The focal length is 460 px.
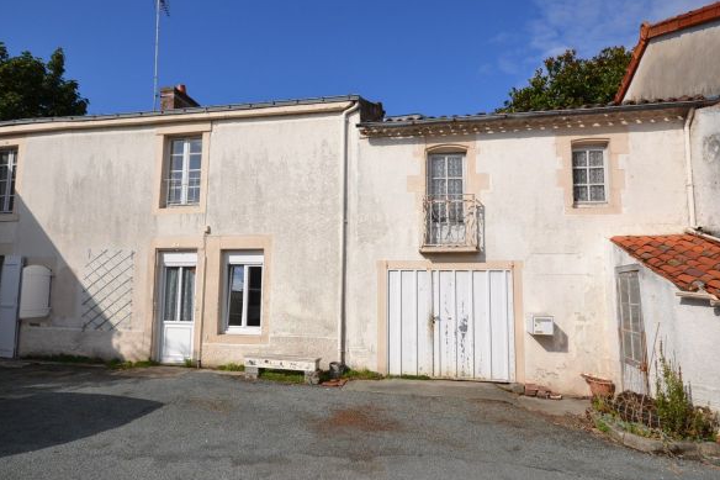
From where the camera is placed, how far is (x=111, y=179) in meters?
9.93

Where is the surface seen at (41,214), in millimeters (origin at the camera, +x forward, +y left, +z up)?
(10122, 7131, 579)

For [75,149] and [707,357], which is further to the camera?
[75,149]

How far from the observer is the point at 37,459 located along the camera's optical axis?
13.9ft

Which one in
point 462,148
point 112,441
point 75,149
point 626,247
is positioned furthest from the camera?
point 75,149

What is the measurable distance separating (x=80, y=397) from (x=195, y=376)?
1.93 metres

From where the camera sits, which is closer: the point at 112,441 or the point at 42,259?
the point at 112,441

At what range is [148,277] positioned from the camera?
9433 mm

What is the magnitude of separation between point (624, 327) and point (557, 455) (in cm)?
317

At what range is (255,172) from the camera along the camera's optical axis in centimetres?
938

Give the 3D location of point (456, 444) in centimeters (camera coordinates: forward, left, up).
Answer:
(506, -105, -223)

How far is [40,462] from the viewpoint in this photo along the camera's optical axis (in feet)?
13.7

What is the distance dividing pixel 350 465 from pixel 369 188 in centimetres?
546

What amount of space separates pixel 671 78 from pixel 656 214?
2.65 metres

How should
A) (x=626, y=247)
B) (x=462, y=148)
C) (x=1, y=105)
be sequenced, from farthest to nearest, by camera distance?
(x=1, y=105) → (x=462, y=148) → (x=626, y=247)

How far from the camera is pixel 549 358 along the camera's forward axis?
7819mm

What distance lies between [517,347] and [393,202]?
10.9ft

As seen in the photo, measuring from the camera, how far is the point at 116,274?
9.58 m

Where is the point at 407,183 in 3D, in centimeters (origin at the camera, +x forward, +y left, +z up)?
(870, -88, 106)

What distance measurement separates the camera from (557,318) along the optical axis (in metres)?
7.90

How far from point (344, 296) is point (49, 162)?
745 centimetres

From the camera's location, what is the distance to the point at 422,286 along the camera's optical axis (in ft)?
27.5

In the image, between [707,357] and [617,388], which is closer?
[707,357]
